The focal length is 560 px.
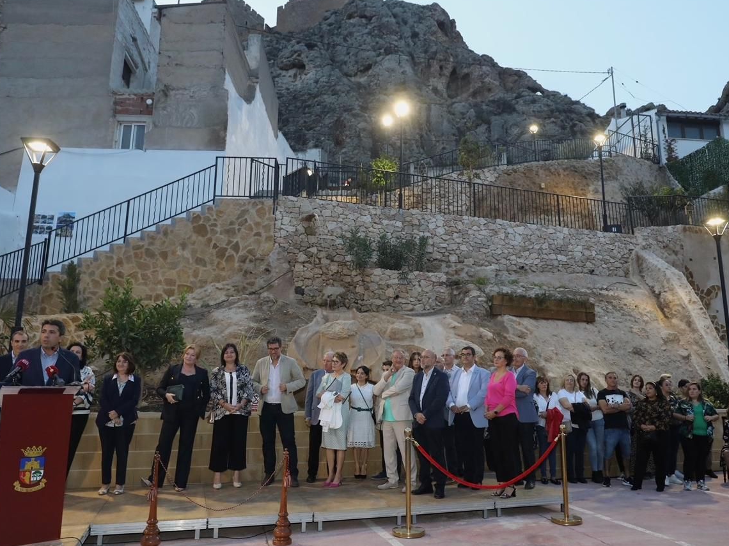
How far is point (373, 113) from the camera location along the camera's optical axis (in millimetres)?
34818

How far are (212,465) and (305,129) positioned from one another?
97.8 ft

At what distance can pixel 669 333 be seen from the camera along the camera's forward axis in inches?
518

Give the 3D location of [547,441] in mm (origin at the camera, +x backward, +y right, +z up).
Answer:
(-8146, 2694, -2488)

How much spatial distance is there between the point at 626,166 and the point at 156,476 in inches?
1052

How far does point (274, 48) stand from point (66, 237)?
3112 cm

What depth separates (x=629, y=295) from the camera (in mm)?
14501

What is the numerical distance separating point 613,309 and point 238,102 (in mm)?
12595

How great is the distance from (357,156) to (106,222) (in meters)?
19.8

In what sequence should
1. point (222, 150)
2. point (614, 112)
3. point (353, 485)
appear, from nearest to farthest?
point (353, 485)
point (222, 150)
point (614, 112)

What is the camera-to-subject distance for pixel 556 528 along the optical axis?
5.36 m

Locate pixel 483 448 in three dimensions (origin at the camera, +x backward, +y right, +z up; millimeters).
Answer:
(-6666, 1425, -2108)

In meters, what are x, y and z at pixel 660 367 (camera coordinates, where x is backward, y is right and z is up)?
(-12.11, 6.56, -2.09)

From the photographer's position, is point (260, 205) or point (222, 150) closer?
point (260, 205)

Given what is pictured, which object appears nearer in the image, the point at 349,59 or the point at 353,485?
the point at 353,485

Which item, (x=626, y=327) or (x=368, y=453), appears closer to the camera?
(x=368, y=453)

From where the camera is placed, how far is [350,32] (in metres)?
40.7

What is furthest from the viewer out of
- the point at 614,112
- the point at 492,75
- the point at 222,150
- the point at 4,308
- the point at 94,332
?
the point at 492,75

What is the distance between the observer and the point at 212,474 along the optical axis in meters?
7.23

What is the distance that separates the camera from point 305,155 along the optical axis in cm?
3117

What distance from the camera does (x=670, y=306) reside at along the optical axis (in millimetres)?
14200

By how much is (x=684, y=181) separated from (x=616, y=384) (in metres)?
22.5

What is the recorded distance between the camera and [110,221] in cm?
1465
